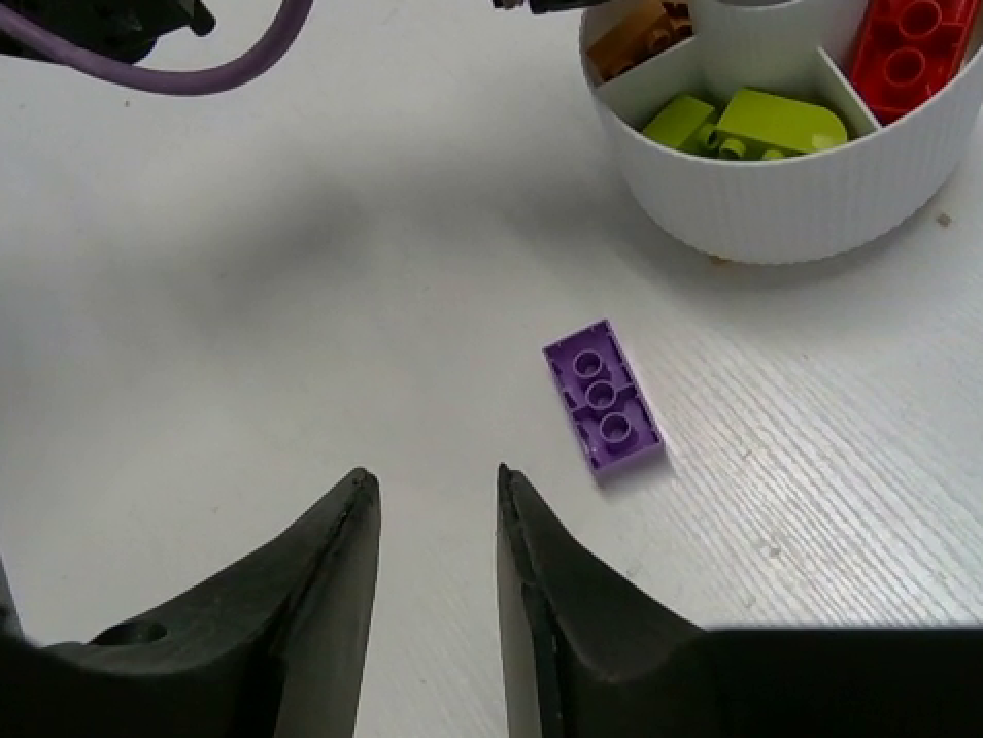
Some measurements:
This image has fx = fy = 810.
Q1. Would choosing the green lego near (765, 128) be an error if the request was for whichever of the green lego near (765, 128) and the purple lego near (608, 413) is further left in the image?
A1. yes

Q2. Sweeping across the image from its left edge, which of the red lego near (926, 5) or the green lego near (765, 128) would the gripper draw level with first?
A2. the green lego

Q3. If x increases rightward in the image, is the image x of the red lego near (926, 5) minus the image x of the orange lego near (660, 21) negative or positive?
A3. positive

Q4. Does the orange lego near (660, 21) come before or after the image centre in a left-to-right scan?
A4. after

